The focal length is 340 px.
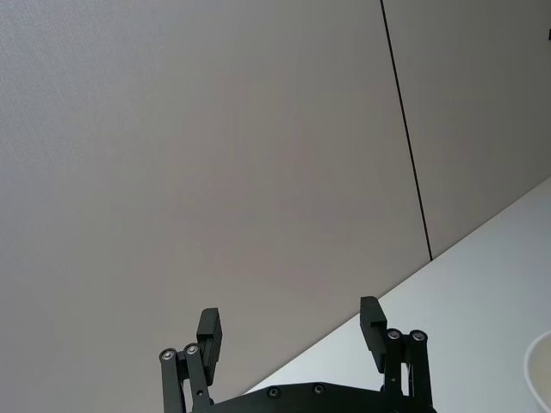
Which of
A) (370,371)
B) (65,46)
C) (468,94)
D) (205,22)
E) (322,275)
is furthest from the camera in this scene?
(468,94)

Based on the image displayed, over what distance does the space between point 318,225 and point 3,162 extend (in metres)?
0.305

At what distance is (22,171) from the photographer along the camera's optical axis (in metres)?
0.260

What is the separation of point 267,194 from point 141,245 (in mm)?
136

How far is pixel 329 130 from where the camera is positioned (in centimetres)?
39.3

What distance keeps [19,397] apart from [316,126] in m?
0.373

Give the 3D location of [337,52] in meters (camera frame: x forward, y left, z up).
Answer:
(0.382, -0.068, 0.168)

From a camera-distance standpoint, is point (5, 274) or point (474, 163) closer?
point (5, 274)

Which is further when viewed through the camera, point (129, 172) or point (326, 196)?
point (326, 196)

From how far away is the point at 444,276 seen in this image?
458mm

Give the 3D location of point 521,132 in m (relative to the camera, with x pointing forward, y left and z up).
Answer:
(0.594, -0.432, 0.123)

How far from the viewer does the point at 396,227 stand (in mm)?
471

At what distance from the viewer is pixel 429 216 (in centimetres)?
50.4

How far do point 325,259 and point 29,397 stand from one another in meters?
0.314

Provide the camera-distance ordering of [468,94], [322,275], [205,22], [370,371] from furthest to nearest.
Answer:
1. [468,94]
2. [322,275]
3. [370,371]
4. [205,22]

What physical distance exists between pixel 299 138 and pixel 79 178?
0.217 metres

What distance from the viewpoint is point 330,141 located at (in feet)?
1.299

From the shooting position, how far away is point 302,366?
38.1cm

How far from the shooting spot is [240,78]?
333 mm

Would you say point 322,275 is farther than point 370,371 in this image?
Yes

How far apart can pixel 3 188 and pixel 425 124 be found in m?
0.478

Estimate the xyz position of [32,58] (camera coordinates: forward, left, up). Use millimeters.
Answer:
(253, 184, 108)

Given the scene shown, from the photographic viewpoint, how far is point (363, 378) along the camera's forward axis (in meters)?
0.354
